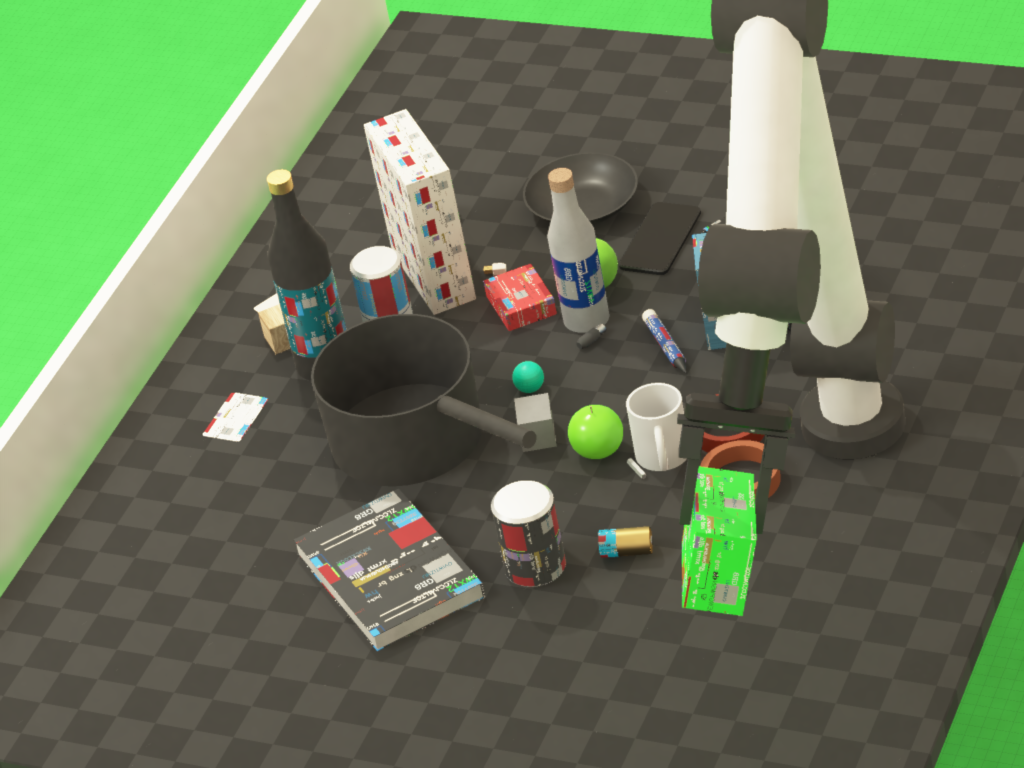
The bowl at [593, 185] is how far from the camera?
Approximately 15.7 ft
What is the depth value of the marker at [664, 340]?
Approximately 14.7 ft
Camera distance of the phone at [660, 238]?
Approximately 15.3 ft
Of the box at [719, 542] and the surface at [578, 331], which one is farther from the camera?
The surface at [578, 331]
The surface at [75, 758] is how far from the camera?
Approximately 13.4 ft
